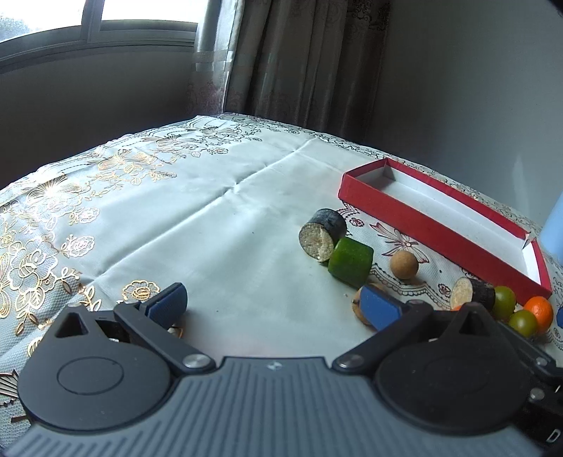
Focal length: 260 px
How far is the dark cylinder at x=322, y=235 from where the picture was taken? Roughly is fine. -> Approximately 209 mm
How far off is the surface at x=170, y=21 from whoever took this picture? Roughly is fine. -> Approximately 619 mm
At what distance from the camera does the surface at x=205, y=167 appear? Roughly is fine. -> Approximately 344 mm
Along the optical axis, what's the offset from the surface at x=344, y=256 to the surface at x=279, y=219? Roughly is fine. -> Approximately 76 mm
